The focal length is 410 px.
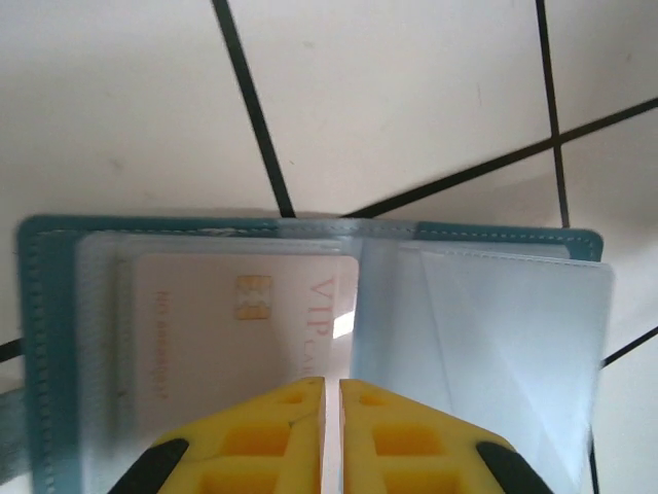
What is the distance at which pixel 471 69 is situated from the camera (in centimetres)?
12.4

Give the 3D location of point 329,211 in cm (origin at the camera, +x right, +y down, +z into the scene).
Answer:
(0.1, -1.1, 11.6)

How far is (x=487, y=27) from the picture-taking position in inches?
4.87

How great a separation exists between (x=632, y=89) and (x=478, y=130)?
0.073 m

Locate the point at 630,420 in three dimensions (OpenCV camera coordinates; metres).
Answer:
(0.143, 0.080, 0.189)

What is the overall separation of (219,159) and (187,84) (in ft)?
0.061

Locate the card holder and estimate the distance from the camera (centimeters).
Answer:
(46, 340), 9.4 centimeters

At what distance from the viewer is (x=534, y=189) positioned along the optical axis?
0.465 feet

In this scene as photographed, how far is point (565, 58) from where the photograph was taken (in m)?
0.137

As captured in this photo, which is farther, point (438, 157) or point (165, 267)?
point (438, 157)

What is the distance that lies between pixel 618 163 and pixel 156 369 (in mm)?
175

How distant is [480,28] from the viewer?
123 mm

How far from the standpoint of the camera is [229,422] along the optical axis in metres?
0.070

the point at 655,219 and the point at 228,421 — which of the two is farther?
the point at 655,219

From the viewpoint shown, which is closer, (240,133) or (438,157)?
(240,133)

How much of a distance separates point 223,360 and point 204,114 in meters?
0.061

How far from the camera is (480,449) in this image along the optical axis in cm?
6.1

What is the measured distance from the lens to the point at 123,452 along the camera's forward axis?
3.88 inches

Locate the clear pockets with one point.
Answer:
(494,340)

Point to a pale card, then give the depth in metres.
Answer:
(235,329), 0.100 metres
